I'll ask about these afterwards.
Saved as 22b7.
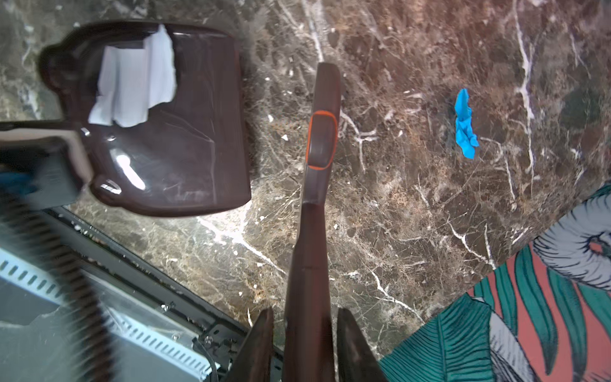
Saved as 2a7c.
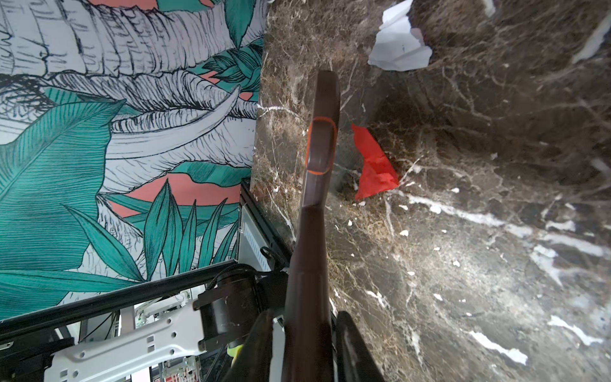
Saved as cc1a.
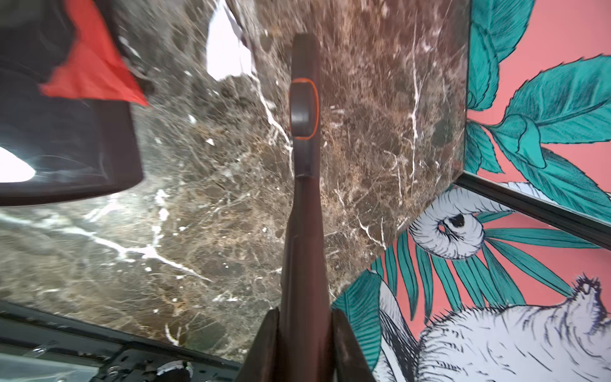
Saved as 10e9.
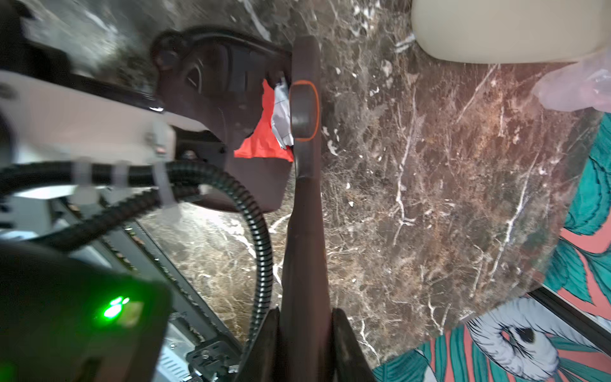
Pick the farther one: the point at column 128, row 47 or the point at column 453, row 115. point at column 453, row 115
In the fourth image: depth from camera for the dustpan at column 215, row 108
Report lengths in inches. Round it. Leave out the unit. 9
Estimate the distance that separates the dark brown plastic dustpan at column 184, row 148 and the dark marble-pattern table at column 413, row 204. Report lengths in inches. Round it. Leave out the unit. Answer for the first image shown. 13
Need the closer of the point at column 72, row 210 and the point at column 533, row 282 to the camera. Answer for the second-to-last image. point at column 72, row 210
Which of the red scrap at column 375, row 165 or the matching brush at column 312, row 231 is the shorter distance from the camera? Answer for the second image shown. matching brush
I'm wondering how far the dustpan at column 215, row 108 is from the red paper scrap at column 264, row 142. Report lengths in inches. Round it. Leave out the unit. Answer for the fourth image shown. 2
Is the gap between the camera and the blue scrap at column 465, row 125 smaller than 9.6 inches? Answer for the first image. No
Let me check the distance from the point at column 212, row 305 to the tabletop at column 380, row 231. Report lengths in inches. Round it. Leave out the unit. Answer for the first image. 12
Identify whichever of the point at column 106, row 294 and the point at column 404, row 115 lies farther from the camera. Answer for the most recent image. point at column 404, row 115
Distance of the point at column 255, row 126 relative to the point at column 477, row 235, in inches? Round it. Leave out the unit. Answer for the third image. 24
